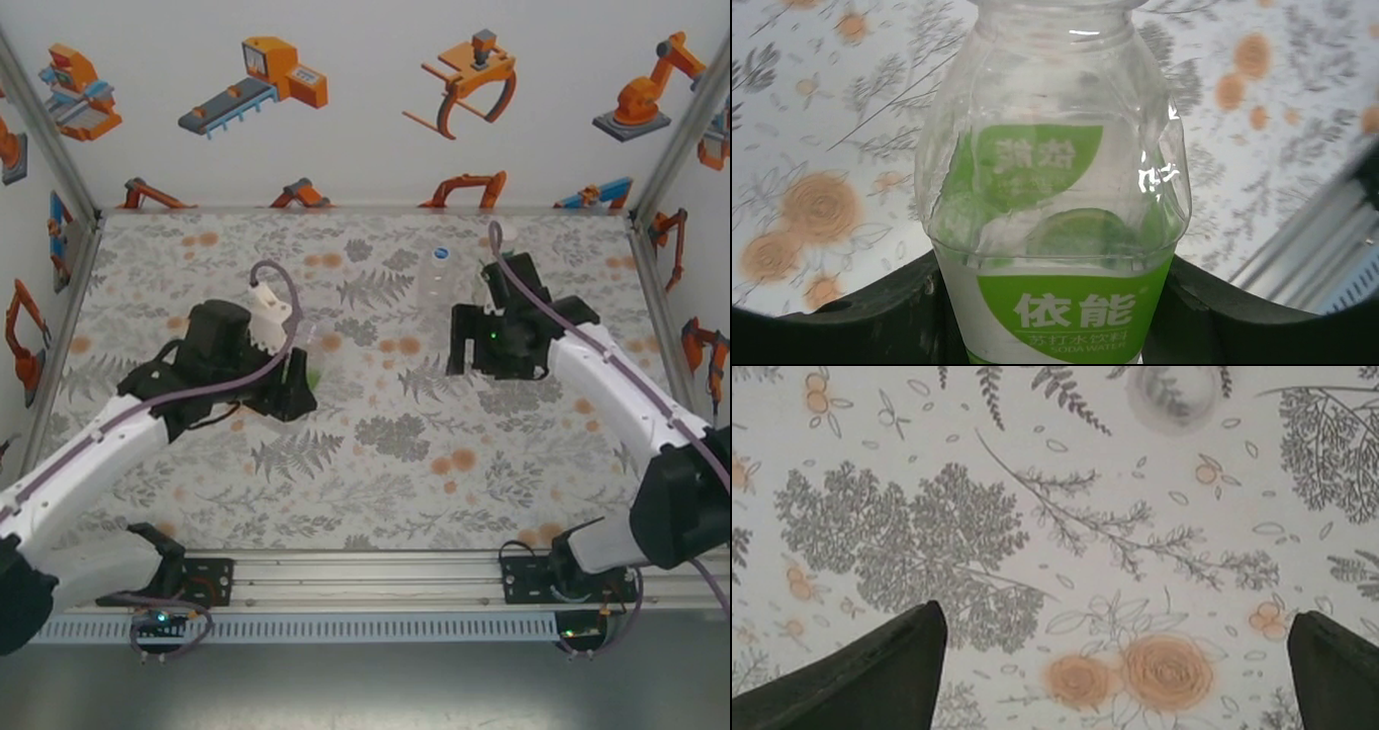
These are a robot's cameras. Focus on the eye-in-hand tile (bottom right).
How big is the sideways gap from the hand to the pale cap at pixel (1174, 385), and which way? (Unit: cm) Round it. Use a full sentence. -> Relative to the jaws, the side-to-side position of the pale cap at pixel (1174, 385) is 2 cm to the right.
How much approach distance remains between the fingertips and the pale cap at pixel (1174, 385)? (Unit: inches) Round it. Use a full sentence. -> The approach-axis offset between the TCP and the pale cap at pixel (1174, 385) is 5 in.
